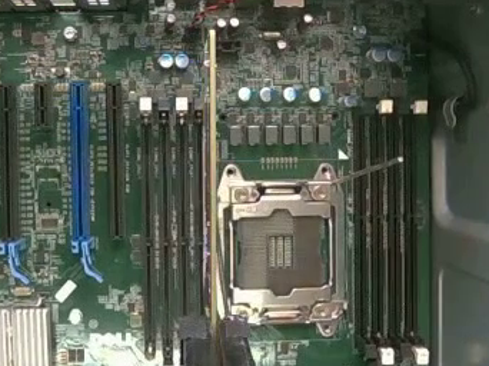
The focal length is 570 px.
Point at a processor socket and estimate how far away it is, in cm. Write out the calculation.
Position in the image: (282, 228)
Endpoints: (280, 181), (282, 324)
Size in the image = sqrt((282 - 280)^2 + (324 - 181)^2) = 143 px
Real size ≈ 8.4 cm
Distance from the camera = focal length * real size / size in the image = 570 * 8.4 / 143 = 33.5 cm
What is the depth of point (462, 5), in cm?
29.5
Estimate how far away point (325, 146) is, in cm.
33.6
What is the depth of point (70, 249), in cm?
32.1
